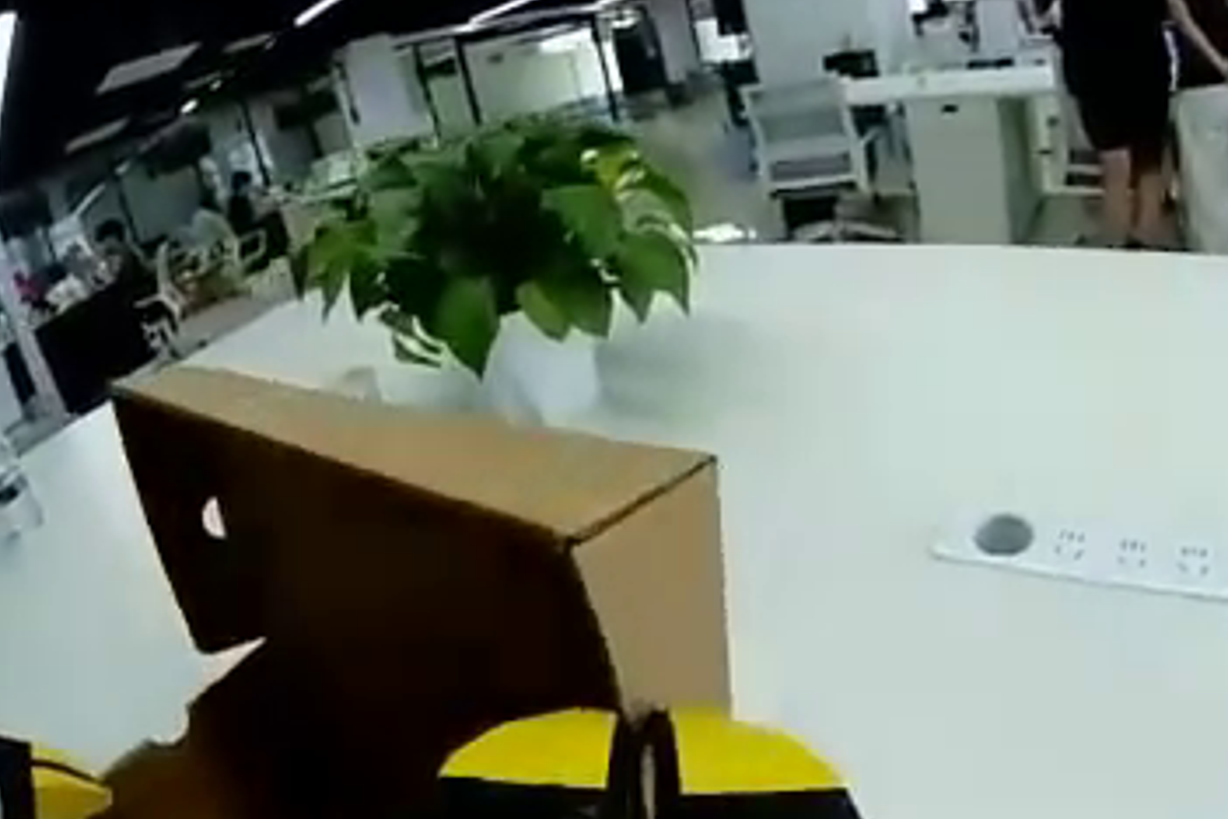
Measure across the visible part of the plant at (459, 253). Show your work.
True size ≈ 36.6 cm
Endpoints: (303, 286), (687, 207)
Size in pixels = √((687 - 303)² + (286 - 207)²) = 392 px
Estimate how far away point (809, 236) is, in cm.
337.1
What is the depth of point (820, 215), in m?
3.386
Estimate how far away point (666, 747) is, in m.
0.096
